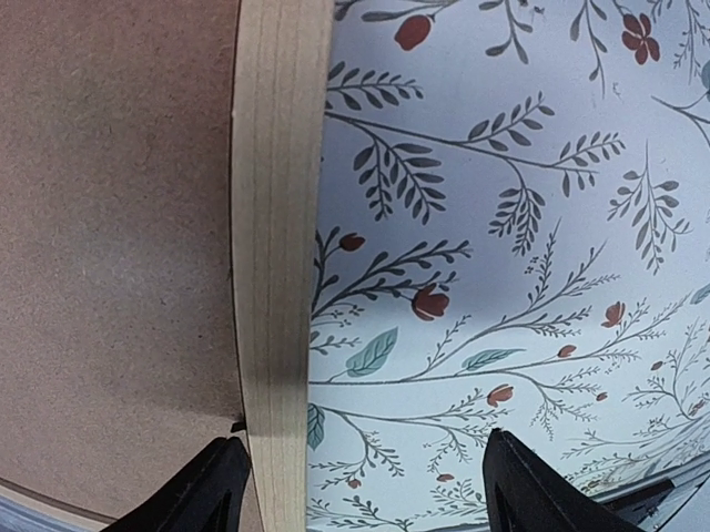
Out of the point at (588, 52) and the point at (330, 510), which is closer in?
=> point at (588, 52)
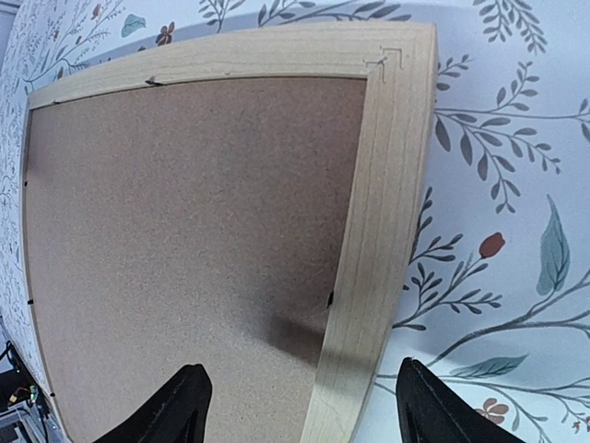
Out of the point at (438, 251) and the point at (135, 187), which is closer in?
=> point at (438, 251)
